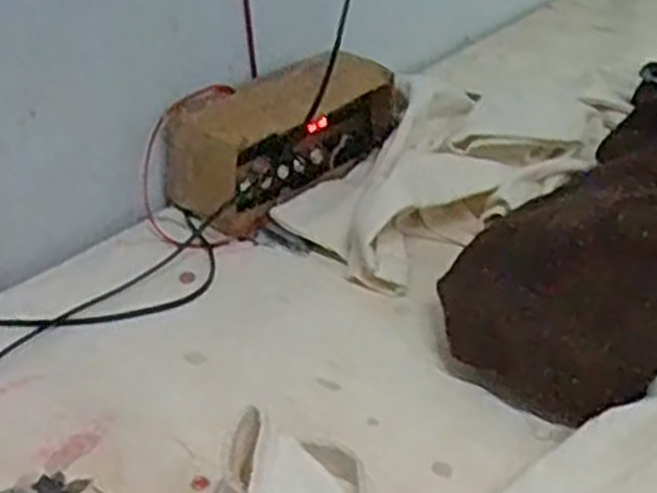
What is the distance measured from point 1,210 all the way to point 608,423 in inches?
15.03

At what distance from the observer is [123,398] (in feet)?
1.590

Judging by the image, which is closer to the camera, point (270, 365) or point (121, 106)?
point (270, 365)

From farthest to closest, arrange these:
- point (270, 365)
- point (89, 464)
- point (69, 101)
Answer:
point (69, 101) → point (270, 365) → point (89, 464)

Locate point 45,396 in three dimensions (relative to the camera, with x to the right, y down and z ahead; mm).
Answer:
(-158, 84, 485)

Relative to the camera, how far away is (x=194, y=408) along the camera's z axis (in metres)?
0.477

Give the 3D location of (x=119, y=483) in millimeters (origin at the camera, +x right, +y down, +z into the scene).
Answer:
(-106, 120, 442)

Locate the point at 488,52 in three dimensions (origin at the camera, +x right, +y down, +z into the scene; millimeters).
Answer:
(166, -202, 913)

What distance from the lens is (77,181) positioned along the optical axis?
59.0 cm

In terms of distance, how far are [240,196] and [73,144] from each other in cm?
11.7

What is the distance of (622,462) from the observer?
430mm

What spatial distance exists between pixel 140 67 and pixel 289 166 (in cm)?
12.9

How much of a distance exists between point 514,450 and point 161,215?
311 millimetres

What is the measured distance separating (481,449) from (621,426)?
0.073 m

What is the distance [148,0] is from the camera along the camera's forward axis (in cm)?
57.8

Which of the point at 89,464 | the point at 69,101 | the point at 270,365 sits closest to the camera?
the point at 89,464

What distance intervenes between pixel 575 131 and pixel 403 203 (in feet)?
0.559

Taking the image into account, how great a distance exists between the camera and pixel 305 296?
0.568 metres

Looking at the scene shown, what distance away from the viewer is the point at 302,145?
25.92 inches

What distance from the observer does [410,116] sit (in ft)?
2.163

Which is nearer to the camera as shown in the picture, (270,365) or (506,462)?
(506,462)

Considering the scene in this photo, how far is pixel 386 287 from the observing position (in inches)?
22.35

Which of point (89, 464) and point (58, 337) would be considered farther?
point (58, 337)
